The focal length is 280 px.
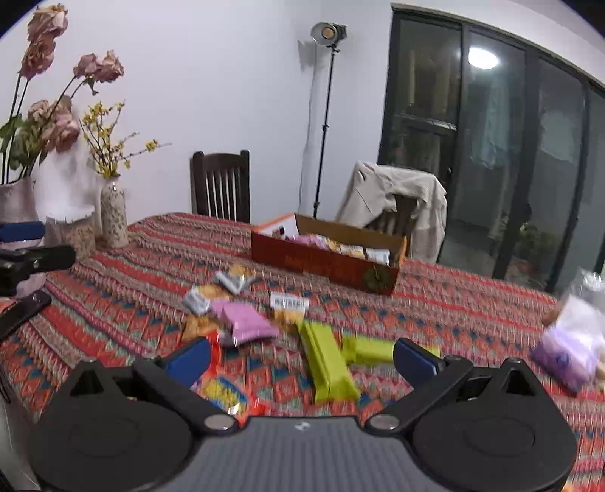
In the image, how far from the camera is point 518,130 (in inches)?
57.12

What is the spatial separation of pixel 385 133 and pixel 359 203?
87.7 cm

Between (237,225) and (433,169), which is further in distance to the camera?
(433,169)

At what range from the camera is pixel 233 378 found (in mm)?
321

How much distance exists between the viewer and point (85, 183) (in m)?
0.575

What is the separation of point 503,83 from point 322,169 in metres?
1.648

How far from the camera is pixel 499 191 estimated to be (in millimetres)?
1701

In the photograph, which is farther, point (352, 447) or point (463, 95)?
point (463, 95)

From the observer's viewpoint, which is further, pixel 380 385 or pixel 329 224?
pixel 329 224

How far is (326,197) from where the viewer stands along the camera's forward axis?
1.975 metres

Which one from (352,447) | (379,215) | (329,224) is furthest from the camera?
(379,215)

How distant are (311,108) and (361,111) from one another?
357 mm

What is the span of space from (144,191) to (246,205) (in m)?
0.622

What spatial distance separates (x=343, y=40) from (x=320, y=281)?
1.937 meters

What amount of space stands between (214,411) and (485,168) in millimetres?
2291

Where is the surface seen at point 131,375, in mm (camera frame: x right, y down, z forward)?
(-58, 34, 77)

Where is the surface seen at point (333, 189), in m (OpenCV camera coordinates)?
(0.214, -0.606, 1.951)

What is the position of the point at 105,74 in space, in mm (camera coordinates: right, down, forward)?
(-437, -438, 379)

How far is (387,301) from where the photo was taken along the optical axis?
0.529 metres

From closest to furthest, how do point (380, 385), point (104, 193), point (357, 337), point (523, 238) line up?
point (380, 385) < point (357, 337) < point (104, 193) < point (523, 238)

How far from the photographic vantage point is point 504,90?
1364mm

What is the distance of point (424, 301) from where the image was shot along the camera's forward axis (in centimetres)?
54.5

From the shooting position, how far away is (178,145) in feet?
2.924
